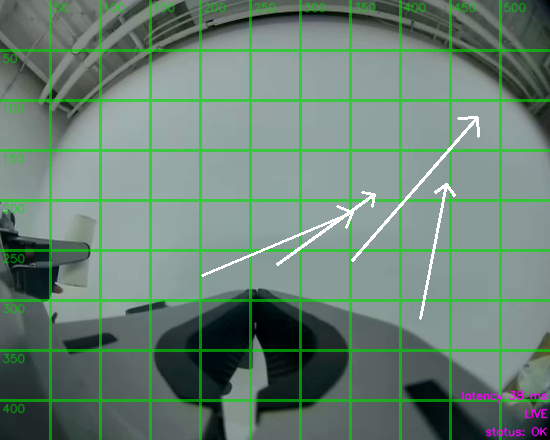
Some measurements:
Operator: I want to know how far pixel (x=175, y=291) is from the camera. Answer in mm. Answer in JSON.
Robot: {"estimate_mm": 233}
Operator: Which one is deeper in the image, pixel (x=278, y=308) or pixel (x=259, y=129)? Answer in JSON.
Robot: {"estimate": "pixel (x=259, y=129)"}
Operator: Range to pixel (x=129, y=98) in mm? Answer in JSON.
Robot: {"estimate_mm": 473}
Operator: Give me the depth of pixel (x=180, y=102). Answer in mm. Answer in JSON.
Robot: {"estimate_mm": 370}
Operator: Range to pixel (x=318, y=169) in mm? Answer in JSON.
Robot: {"estimate_mm": 260}
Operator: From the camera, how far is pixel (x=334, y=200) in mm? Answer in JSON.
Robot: {"estimate_mm": 245}
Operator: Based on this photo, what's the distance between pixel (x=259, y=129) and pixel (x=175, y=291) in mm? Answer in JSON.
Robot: {"estimate_mm": 349}
